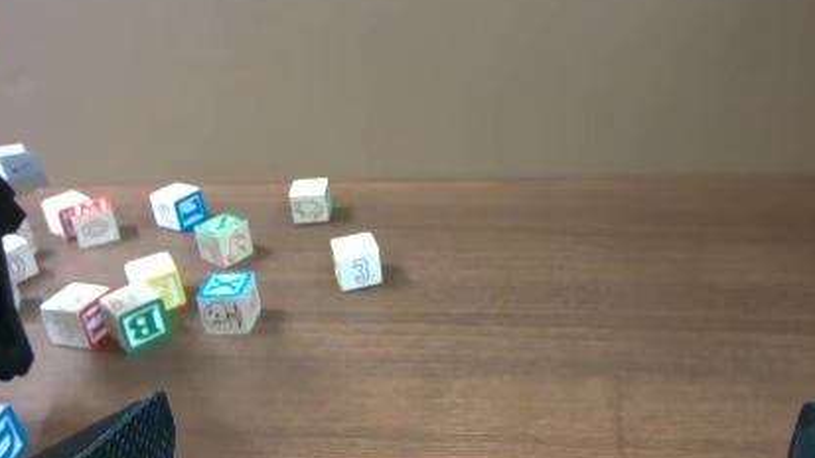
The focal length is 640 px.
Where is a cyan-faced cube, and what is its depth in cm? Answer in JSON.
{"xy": [231, 308], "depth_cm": 41.1}
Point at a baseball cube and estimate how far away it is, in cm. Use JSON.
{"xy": [358, 257], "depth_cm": 45.5}
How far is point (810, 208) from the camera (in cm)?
56.6
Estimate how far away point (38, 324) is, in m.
0.431
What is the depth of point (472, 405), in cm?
35.6
